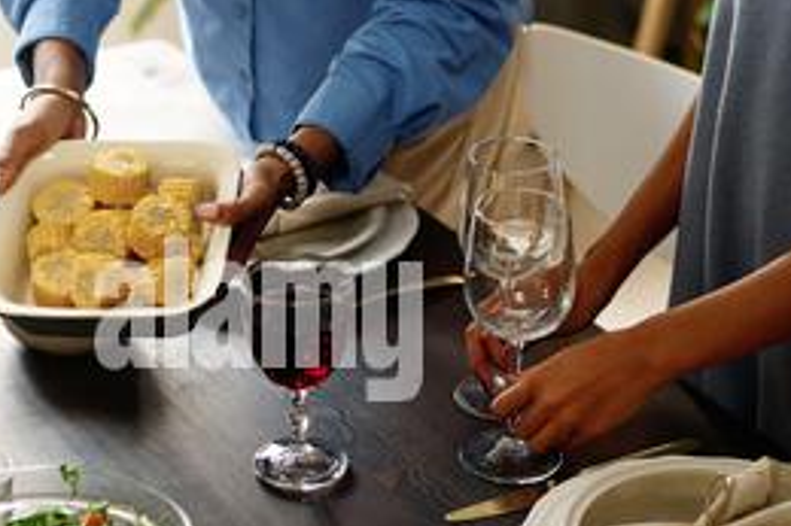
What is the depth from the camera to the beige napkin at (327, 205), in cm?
198.9
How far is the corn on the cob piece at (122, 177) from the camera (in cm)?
188.7
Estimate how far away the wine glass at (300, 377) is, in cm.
150.1
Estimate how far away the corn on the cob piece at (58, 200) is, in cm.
187.2
